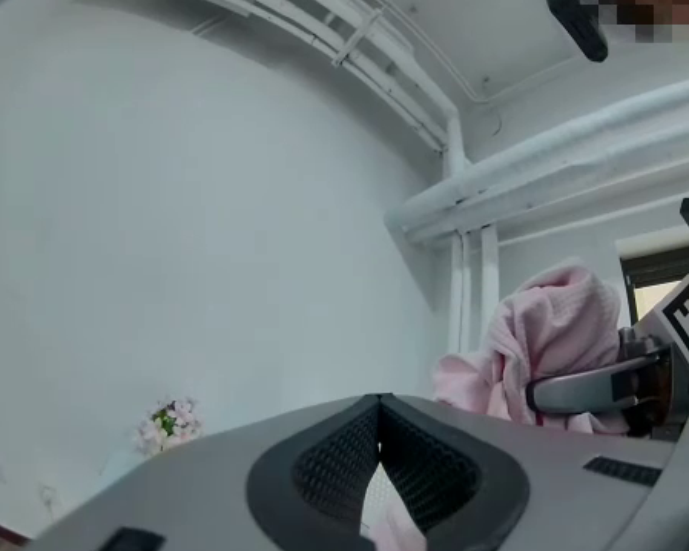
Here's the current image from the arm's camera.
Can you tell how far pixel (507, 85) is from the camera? about 128.5 cm
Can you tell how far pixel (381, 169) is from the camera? about 152.2 cm
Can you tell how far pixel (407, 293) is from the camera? about 143.3 cm
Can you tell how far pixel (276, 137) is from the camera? about 112.2 cm
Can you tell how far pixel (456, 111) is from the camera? about 126.7 cm
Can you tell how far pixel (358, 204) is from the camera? about 134.2 cm
